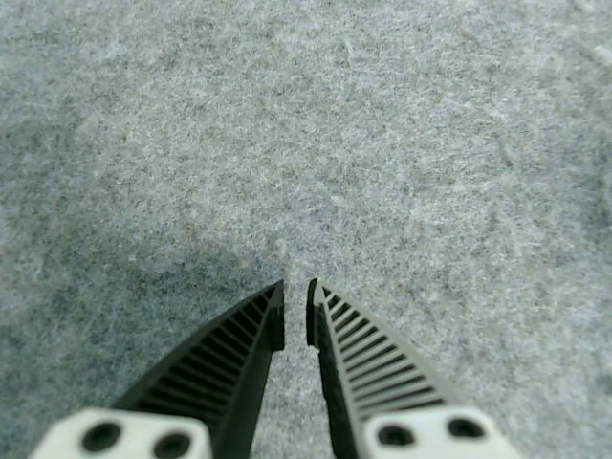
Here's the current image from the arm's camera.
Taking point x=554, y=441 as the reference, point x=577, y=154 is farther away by 2.2 cm.
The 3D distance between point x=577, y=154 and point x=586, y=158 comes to 0.4 cm.
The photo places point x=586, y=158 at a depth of 15.7 cm.
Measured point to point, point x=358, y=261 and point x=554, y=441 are 8.3 cm apart.
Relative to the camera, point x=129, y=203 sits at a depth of 15.4 cm.
